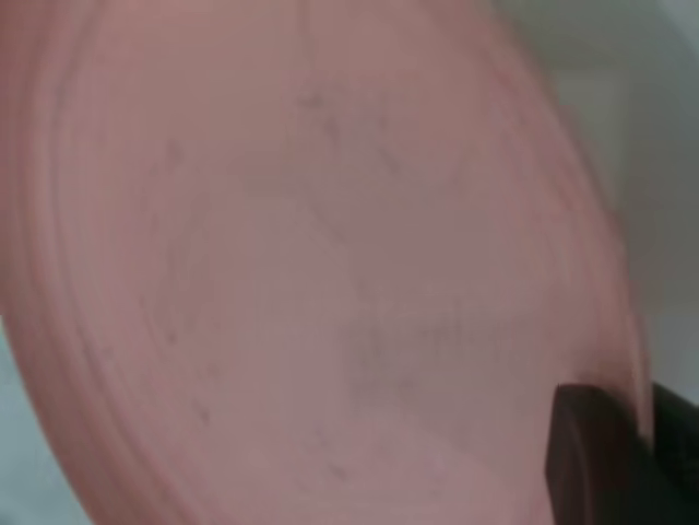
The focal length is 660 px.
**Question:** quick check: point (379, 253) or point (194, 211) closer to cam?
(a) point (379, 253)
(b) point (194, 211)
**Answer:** (a) point (379, 253)

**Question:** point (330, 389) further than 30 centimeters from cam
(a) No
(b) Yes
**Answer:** (a) No

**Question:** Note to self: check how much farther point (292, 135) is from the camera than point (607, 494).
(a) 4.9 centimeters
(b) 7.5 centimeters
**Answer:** (b) 7.5 centimeters

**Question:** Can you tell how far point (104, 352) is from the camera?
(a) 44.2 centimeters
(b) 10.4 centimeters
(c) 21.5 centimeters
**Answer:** (c) 21.5 centimeters

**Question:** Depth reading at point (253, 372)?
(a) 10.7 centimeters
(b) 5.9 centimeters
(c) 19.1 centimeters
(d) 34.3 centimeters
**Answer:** (c) 19.1 centimeters

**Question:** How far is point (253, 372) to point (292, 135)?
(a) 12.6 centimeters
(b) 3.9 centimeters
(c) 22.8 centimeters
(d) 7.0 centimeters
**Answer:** (d) 7.0 centimeters

